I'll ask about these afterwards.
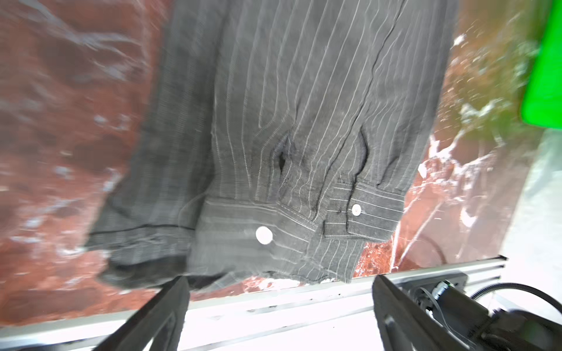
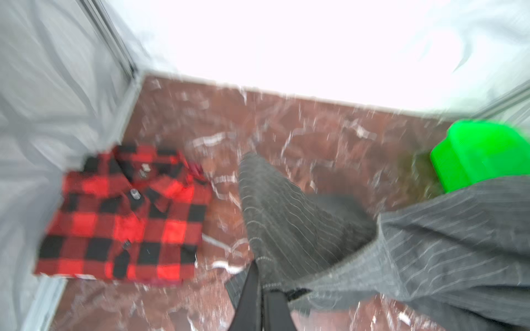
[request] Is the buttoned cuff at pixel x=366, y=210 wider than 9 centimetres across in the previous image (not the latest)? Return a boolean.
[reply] False
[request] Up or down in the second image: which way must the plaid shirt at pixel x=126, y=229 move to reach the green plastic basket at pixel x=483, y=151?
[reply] Up.
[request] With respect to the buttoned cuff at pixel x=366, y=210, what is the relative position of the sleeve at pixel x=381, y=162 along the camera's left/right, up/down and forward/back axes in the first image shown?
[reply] Right 1.7 centimetres; up 4.8 centimetres; forward 0.1 centimetres.
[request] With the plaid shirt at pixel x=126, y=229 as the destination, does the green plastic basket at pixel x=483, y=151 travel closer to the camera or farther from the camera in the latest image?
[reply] Closer.
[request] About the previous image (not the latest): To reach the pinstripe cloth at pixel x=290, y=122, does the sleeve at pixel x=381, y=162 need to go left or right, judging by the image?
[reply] Left.
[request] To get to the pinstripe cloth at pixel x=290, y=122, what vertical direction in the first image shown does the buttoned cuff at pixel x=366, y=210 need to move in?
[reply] Up.
